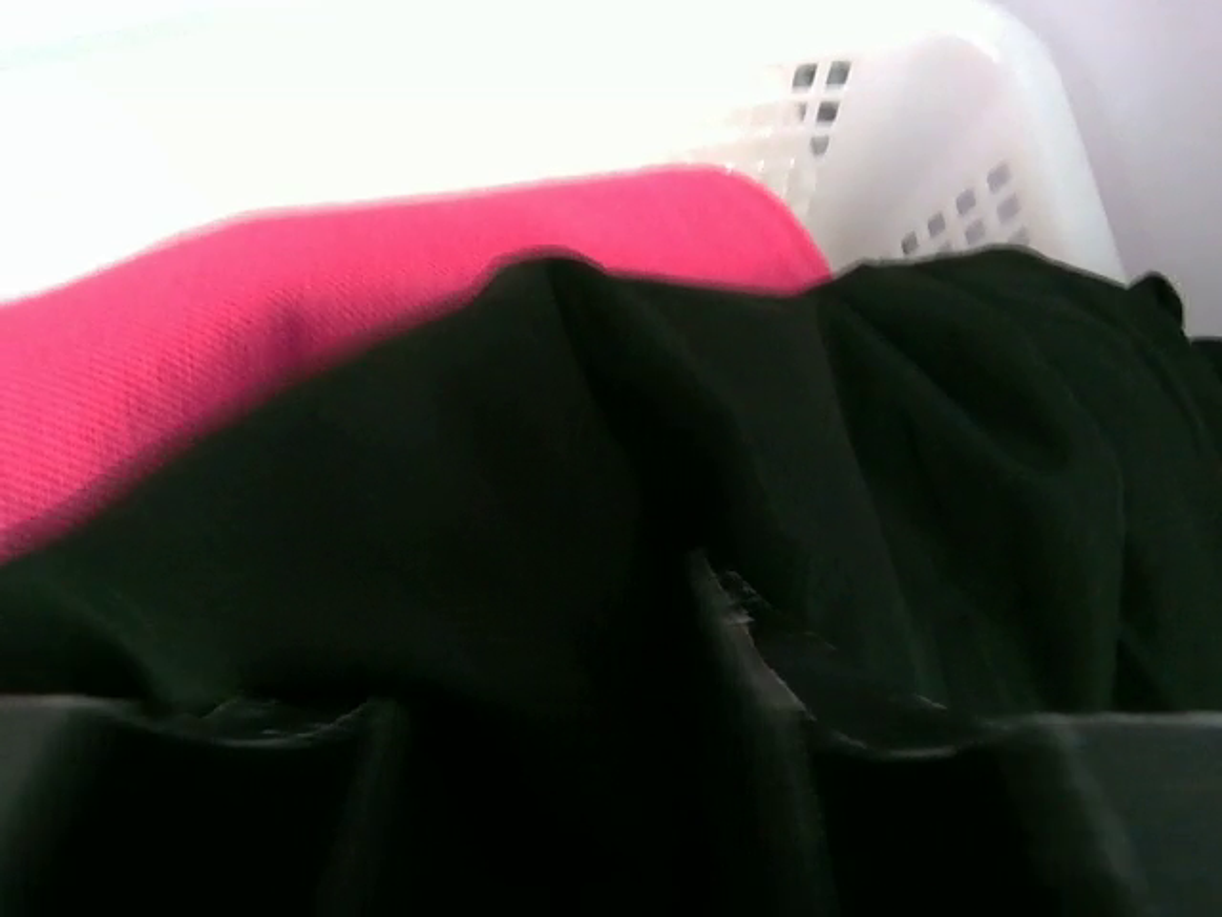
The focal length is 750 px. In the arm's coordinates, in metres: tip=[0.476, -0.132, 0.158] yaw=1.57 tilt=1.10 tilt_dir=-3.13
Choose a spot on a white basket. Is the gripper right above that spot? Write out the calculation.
White basket: pixel (913, 132)
Where the gripper would land: (592, 566)
Gap right in the image ≈ 0.100 m
Gap up in the image ≈ 0.143 m
Image right, in the arm's axes = (cos(yaw), sin(yaw)) = (cos(1.57), sin(1.57)) = (0.001, 1.000)
Image up, in the arm's axes = (-sin(yaw), cos(yaw)) = (-1.000, 0.001)
Move = gap right × image right + gap up × image up = 0.100 × (0.001, 1.000) + 0.143 × (-1.000, 0.001) = (-0.143, 0.100) m
Goal = tip + move = (0.476, -0.132) + (-0.143, 0.100) = (0.333, -0.032) m
Distance to move = √((-0.143)² + 0.100²) = 0.174 m
Lined up (within 0.02 m)? 0.174 ≥ 0.02, so no
